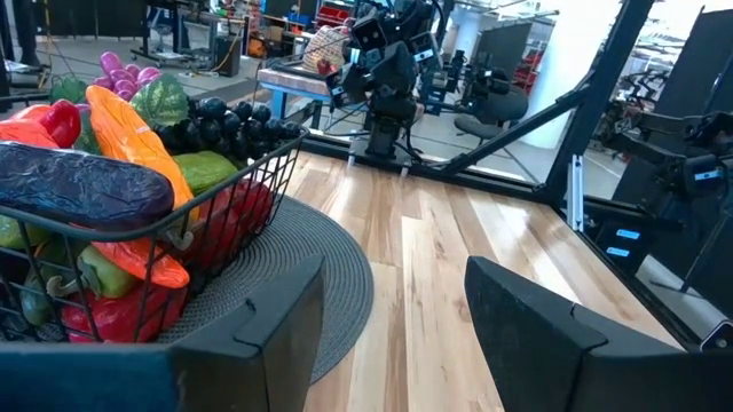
### in gripper-cam coordinates, is the green vegetable seen at <158, 102> an up move or a down move? Answer in JSON.
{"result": "up"}

### in gripper-cam coordinates, is the pepper seen at <116, 313> an up move or a down move? Answer in JSON.
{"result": "down"}

### Is the pepper seen at <116, 313> left or right of the robot hand? Answer in JSON.
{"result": "left"}

### The pepper seen at <116, 313>: still ahead of the fingertips after they advance 40 millimetres in the direction they face? Answer in JSON.
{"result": true}

### what sideways move puts the gripper in line with the green vegetable seen at <158, 102>? In mm, please. Answer in JSON. Use signs: + is right.
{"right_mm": -172}

### Would the hand remain short of the green vegetable seen at <158, 102> following a 400 millimetres forward move along its axis? Answer in JSON.
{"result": false}

